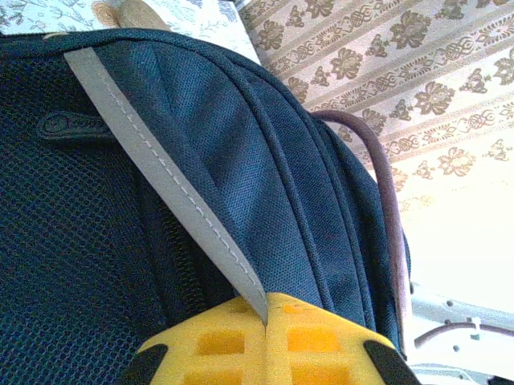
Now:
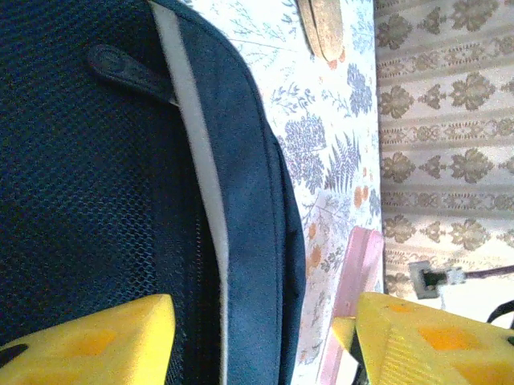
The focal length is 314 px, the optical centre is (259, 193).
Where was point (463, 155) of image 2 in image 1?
[361, 116]
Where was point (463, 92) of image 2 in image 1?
[340, 66]
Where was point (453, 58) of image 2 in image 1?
[322, 42]
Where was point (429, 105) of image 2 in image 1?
[320, 85]
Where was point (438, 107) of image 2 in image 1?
[327, 84]
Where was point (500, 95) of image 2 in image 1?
[367, 58]
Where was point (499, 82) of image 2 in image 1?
[362, 50]
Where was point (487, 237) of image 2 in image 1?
[405, 176]
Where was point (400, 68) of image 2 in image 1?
[287, 62]
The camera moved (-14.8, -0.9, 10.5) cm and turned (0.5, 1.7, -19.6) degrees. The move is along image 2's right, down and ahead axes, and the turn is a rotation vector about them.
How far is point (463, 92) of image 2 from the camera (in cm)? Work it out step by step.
In image 1: (340, 66)
Lens distortion: small
With the camera's turn undone = (340, 66) rotated by (-0.5, -1.7, 19.6) degrees = (367, 103)
Disparity in x = 367 - 463 = -96 px
Pixels from centre = 367 - 259 = 108 px
Depth = (focal length * move right - pixels from centre * move ahead) / disparity = (314 * (-14.8) - 108 * 10.5) / (-96) = (-4647.2 - 1134) / (-96) = -5781.2 / (-96) = 60.2 cm
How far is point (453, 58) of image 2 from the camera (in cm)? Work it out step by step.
In image 1: (322, 42)
Lens distortion: small
With the camera's turn undone = (322, 42) rotated by (-0.5, -1.7, 19.6) degrees = (358, 74)
Disparity in x = 358 - 453 = -95 px
Pixels from centre = 358 - 259 = 99 px
Depth = (focal length * move right - pixels from centre * move ahead) / disparity = (314 * (-14.8) - 99 * 10.5) / (-95) = (-4647.2 - 1039.5) / (-95) = -5686.7 / (-95) = 59.9 cm
